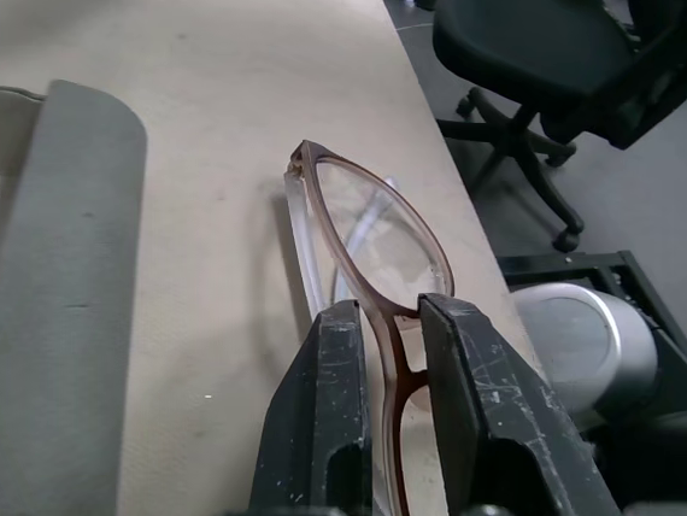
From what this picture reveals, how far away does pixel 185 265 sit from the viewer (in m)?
0.116

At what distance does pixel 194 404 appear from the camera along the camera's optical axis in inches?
3.84

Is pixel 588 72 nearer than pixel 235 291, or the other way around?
pixel 235 291

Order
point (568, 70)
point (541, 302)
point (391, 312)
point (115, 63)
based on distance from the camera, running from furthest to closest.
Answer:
point (568, 70), point (541, 302), point (115, 63), point (391, 312)

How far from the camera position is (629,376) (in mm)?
263

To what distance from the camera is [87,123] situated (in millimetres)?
100

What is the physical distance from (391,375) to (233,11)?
0.154 m

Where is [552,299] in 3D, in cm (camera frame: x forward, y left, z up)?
(27.9, -12.4, -2.5)

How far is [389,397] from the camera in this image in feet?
0.340

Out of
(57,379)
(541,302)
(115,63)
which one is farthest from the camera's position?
(541,302)

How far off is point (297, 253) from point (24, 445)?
0.076 m

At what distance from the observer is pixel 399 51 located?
0.632 feet

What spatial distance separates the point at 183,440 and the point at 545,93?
3.069 feet

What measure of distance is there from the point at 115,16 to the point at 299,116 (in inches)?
2.99

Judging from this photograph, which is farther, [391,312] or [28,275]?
[391,312]

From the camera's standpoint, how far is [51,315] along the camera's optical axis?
0.071m

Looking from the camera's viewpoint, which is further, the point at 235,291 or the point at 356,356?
the point at 235,291

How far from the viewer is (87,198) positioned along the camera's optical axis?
0.293ft

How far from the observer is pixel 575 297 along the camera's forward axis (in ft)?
0.917

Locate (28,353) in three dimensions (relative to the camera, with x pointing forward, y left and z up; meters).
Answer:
(0.066, 0.045, -0.014)

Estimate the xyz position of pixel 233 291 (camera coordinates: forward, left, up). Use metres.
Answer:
(0.116, 0.027, -0.008)

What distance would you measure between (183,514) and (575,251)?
1203 mm

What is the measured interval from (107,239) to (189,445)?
0.142 ft
